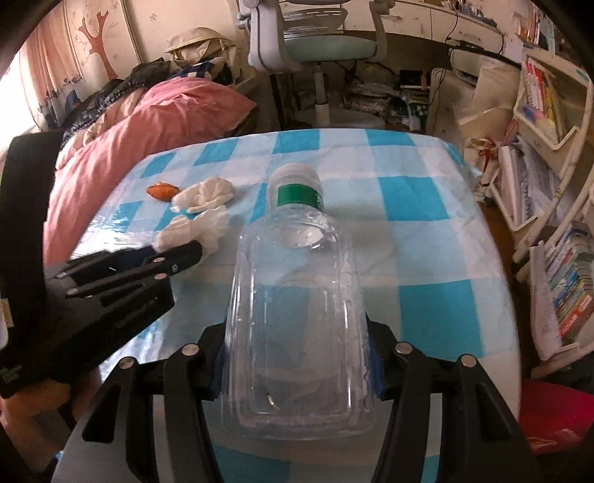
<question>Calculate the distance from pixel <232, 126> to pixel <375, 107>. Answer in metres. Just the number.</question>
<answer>0.940</answer>
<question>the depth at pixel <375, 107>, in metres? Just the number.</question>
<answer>1.094</answer>
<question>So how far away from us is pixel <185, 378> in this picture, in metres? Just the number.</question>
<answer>0.058</answer>
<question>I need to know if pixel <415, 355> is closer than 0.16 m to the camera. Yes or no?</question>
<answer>Yes</answer>
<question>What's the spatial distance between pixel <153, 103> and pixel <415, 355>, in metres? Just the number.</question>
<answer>0.813</answer>
